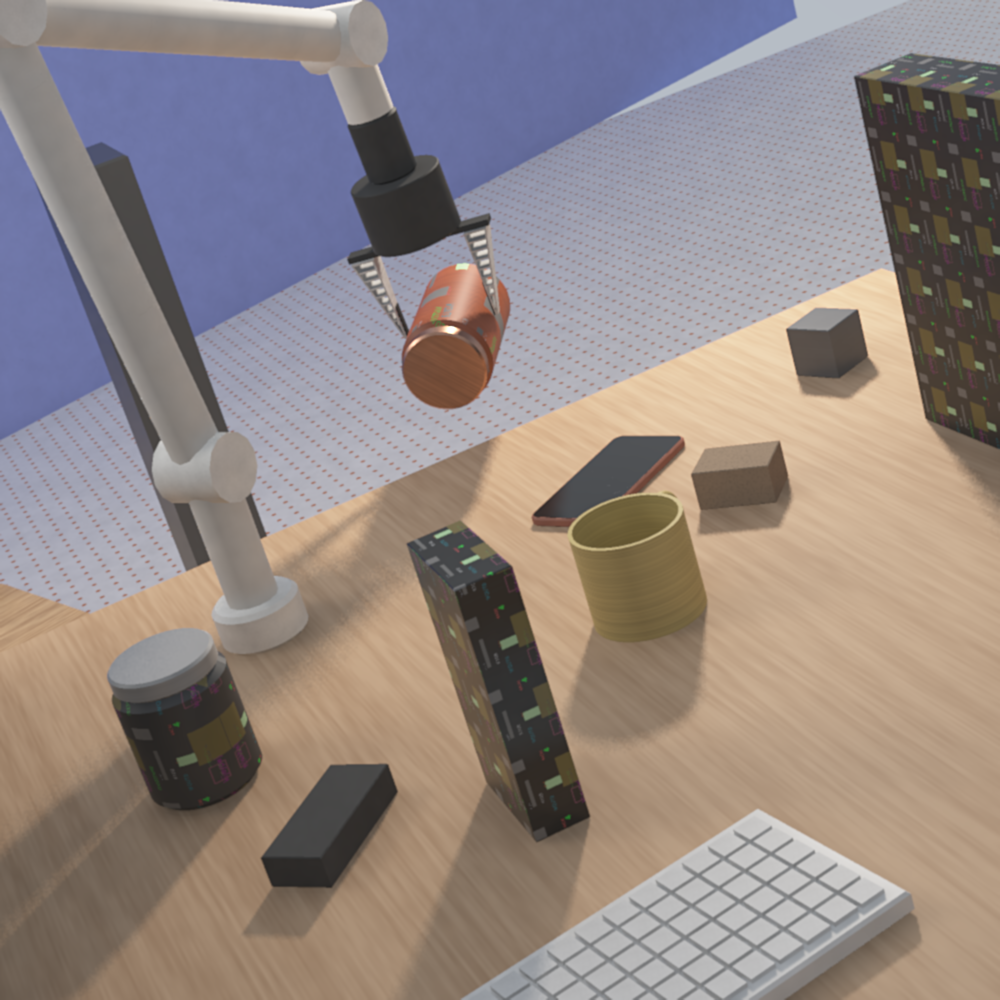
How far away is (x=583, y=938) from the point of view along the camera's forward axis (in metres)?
1.08

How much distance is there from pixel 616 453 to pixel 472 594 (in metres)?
0.57

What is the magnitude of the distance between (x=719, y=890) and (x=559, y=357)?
11.599 feet

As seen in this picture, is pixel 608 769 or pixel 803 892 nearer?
pixel 803 892

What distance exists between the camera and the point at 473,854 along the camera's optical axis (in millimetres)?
1219

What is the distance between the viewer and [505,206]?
587.1 cm

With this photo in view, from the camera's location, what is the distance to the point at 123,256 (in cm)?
142.4

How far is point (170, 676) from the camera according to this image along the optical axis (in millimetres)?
1321

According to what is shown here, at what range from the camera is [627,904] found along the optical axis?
1101mm

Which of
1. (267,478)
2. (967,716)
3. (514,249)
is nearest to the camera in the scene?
(967,716)

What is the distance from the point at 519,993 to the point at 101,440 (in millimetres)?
4062

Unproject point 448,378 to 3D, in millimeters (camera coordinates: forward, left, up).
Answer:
(1740, 45, 107)

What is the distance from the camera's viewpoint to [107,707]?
154.4cm

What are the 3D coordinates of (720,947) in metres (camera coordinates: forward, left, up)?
(1.045, -0.116, -0.236)

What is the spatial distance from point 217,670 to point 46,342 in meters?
4.07

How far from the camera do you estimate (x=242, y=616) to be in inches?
60.67

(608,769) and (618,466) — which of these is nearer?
(608,769)

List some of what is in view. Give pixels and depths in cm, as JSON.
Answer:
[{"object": "box", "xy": [740, 475], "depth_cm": 153.8}, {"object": "cube", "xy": [827, 342], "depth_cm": 171.2}]
